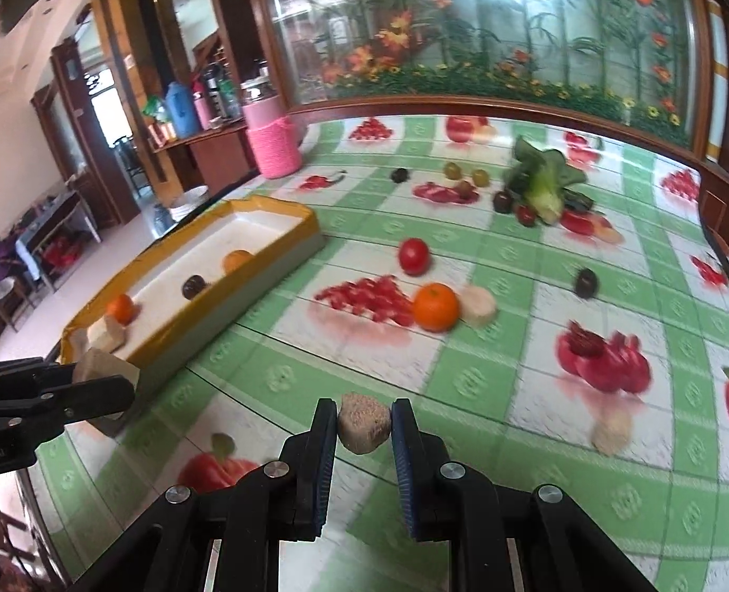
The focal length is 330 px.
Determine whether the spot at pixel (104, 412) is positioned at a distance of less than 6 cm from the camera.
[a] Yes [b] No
[b]
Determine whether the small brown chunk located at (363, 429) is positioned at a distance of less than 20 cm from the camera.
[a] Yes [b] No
[a]
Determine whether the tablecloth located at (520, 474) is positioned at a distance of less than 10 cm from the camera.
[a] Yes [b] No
[b]
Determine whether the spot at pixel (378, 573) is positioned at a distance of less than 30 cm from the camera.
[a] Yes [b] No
[a]
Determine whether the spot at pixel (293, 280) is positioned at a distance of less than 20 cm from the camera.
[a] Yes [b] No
[b]
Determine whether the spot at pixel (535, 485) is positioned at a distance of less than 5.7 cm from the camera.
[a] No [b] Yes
[a]
